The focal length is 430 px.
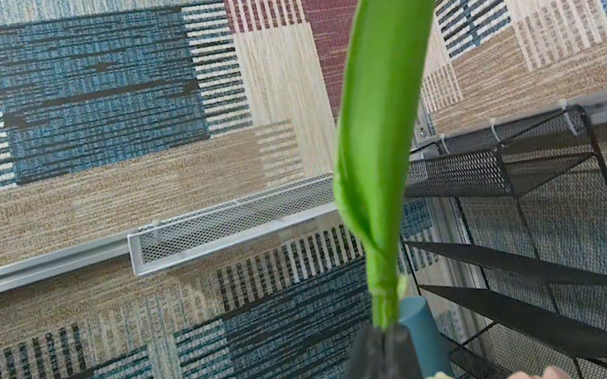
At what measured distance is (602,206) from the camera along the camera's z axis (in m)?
0.464

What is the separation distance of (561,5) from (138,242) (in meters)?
0.593

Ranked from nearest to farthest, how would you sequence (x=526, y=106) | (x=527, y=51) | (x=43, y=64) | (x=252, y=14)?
(x=527, y=51)
(x=526, y=106)
(x=43, y=64)
(x=252, y=14)

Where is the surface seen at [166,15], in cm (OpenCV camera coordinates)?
(-22.0, -27.0, 72.6)

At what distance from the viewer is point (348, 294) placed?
783 millimetres

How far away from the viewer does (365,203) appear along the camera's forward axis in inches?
3.87

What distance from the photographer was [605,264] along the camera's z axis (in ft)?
1.612

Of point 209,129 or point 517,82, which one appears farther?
point 209,129

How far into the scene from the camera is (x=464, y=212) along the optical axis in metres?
0.731

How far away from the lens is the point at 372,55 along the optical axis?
88 millimetres

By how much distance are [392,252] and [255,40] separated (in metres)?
0.714

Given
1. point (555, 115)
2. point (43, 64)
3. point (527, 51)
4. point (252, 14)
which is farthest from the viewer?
point (252, 14)

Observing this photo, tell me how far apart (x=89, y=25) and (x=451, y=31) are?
1.832ft

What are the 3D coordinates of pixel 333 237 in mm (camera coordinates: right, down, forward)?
(57, 74, 780)

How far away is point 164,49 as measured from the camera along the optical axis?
72.6cm

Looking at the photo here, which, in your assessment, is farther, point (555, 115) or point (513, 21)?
point (513, 21)

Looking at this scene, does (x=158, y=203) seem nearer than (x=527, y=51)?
No

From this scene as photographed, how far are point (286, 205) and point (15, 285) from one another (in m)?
0.355

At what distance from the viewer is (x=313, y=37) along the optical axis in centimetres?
77.9

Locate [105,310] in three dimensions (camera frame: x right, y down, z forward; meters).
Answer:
(-0.269, 0.150, 0.711)

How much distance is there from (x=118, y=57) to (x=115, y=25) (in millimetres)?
50

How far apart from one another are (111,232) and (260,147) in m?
0.240

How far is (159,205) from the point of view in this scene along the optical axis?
2.383ft
